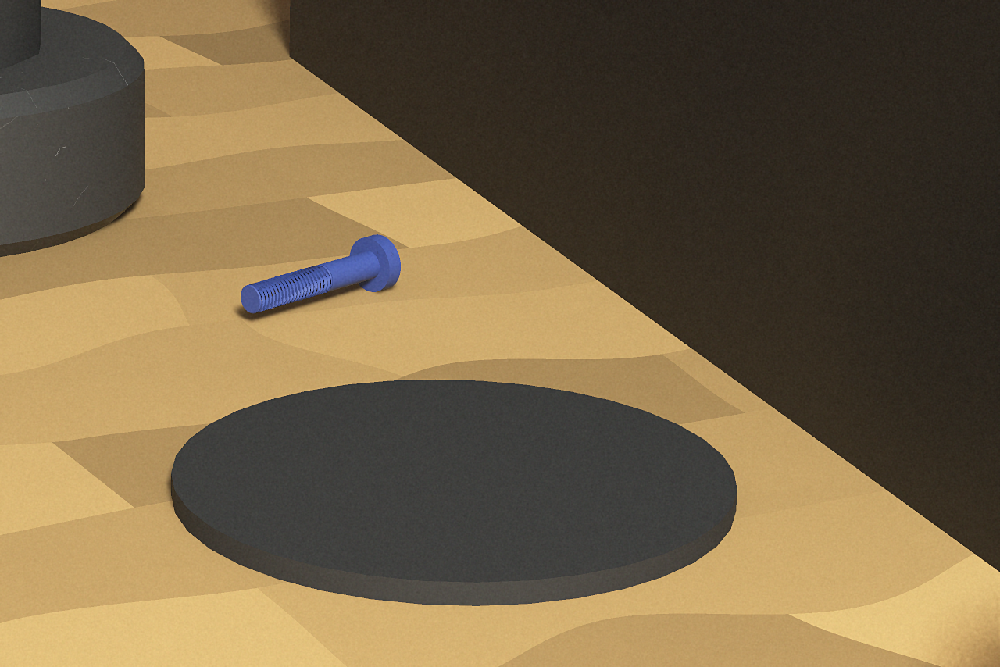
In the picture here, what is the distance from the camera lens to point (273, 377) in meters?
0.606

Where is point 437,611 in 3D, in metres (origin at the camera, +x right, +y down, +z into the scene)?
(-0.010, 0.044, 0.504)

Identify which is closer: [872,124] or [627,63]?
[872,124]

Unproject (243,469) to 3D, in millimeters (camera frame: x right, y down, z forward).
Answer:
(-44, 23, 548)

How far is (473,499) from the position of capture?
539 millimetres

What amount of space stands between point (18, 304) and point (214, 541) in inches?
5.35

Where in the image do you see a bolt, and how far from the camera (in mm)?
(359,268), 651 mm

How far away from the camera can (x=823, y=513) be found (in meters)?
0.549

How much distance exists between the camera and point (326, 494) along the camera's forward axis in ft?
1.768

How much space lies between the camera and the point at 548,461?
0.557m

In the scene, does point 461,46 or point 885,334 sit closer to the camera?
point 885,334

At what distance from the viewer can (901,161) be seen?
1.787 feet

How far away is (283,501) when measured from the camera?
535 millimetres

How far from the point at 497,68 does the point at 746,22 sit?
0.416 ft

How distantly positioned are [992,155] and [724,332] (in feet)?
0.360

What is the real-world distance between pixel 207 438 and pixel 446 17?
0.666 feet

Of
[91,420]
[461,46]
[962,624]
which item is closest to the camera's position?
[962,624]

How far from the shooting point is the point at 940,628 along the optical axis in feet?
1.652
